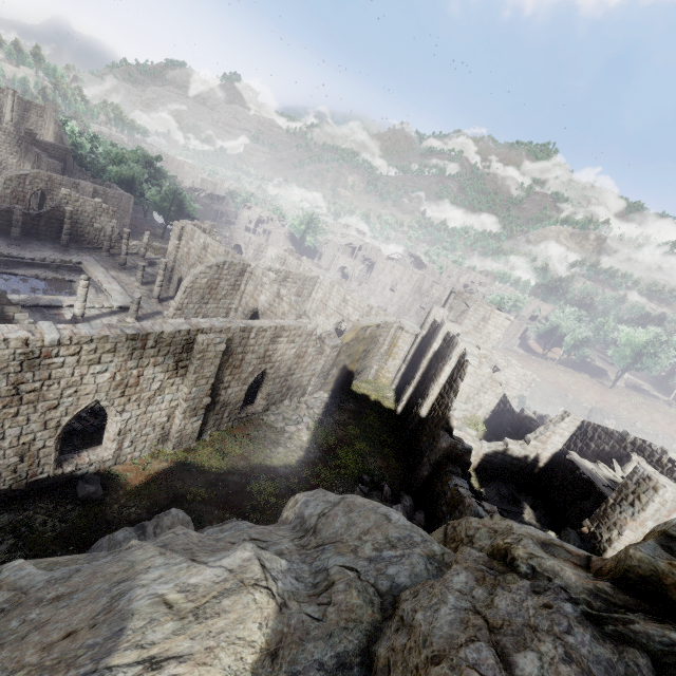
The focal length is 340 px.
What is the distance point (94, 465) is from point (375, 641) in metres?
14.3

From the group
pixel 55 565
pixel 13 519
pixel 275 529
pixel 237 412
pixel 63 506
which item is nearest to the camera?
pixel 55 565

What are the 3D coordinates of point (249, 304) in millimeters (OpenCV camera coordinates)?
(-7123, -2687, 27297)

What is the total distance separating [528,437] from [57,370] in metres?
25.9

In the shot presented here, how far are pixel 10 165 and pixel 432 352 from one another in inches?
2650

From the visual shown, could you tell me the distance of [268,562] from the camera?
14.0 ft

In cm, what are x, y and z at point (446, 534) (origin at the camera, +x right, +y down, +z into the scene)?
(259, 470, 807)

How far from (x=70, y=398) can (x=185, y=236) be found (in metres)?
23.8

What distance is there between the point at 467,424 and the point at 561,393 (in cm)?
3989

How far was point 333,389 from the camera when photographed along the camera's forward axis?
1067 inches

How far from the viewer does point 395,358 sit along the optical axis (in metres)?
31.5

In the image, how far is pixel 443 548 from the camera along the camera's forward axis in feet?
17.7

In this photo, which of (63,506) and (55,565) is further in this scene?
(63,506)

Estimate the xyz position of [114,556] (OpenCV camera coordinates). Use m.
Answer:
(-2.85, 2.78, 4.31)

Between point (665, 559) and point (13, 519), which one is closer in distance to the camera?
point (665, 559)

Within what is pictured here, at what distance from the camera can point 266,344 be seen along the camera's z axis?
17953mm

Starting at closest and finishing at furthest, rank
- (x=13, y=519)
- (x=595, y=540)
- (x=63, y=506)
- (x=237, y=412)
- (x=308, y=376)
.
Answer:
(x=13, y=519) < (x=63, y=506) < (x=595, y=540) < (x=237, y=412) < (x=308, y=376)

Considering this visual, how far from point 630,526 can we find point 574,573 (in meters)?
12.7

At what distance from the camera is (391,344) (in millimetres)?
31766

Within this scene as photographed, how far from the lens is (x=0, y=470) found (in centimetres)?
1085

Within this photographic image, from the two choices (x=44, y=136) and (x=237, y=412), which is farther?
(x=44, y=136)

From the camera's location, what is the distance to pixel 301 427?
68.4 ft

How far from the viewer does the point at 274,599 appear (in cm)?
376
